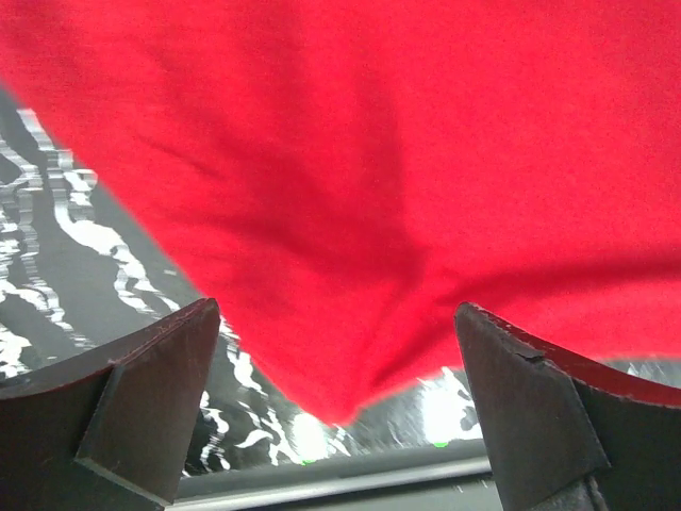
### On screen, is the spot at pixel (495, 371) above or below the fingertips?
below

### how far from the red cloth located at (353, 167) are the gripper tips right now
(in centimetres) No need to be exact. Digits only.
9

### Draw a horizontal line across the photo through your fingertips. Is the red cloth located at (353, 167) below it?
no

